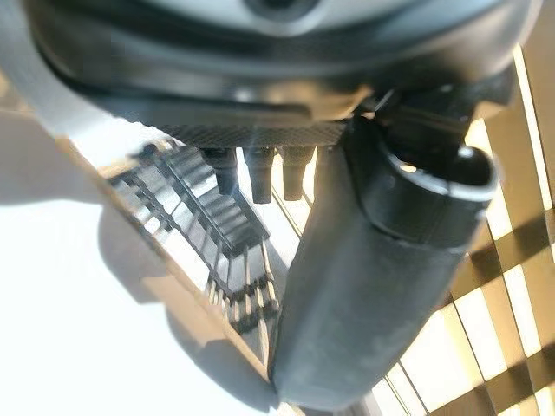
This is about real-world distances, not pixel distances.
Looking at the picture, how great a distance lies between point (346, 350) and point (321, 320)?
0.039 ft

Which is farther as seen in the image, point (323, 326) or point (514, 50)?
point (323, 326)

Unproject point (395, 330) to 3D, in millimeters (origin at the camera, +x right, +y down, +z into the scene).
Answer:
(26, 26, 64)

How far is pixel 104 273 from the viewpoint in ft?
0.231

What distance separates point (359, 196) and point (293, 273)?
0.034m

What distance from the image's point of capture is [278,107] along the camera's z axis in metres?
0.054

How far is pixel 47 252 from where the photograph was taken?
0.061 meters

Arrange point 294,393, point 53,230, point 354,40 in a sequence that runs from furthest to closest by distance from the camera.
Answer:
point 294,393 → point 53,230 → point 354,40

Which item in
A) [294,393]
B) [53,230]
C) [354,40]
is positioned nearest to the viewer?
[354,40]

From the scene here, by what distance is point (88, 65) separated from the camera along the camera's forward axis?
0.157 feet

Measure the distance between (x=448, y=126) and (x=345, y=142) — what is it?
0.063 feet

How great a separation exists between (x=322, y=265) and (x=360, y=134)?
0.031m

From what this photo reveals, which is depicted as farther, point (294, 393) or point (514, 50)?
point (294, 393)

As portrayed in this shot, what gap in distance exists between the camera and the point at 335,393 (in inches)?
3.42

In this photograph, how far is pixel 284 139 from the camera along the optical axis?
0.248 feet

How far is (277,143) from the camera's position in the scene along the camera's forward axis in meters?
0.080

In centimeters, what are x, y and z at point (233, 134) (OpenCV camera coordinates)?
(-1.5, -2.3, 7.1)

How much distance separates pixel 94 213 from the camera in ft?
0.251

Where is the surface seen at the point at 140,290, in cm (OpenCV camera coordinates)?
(-4.3, 2.0, 7.7)

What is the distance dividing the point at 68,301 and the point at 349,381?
0.077 meters

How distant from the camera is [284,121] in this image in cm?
6.0

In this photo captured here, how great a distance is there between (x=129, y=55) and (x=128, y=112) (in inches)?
0.61
